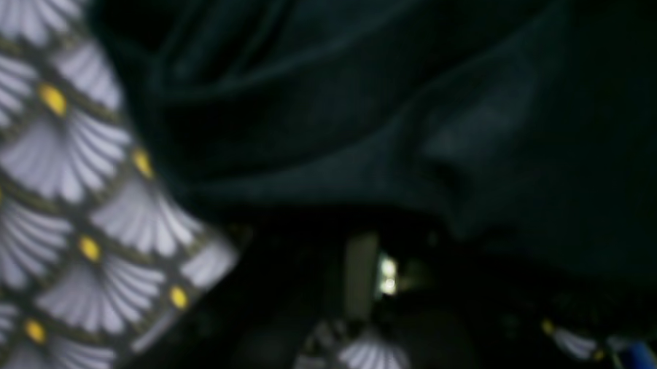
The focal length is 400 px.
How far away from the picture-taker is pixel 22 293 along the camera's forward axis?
4.40 inches

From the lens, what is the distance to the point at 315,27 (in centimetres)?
10.9

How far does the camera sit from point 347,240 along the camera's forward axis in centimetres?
9.9

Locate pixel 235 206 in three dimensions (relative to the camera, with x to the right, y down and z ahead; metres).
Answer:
(-0.025, 0.006, 0.109)

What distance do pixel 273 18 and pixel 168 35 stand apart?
27 mm

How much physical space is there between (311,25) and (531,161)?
0.250 ft

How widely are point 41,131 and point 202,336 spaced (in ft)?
0.263

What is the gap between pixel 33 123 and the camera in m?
0.107

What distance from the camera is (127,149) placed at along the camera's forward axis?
110mm

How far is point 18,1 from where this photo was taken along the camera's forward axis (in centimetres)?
10.3

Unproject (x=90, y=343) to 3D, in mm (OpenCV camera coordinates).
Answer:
(-68, 46, 115)

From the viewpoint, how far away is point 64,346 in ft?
0.376

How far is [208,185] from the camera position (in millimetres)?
109

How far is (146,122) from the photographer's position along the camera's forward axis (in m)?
0.107

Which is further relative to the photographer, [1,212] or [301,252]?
[1,212]

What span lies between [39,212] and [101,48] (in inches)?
1.83

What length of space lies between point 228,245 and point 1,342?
6.8 centimetres

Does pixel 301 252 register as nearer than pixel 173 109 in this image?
Yes

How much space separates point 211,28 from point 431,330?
8.9 centimetres

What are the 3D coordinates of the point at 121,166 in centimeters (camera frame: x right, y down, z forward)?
(-5.5, -0.5, 11.0)
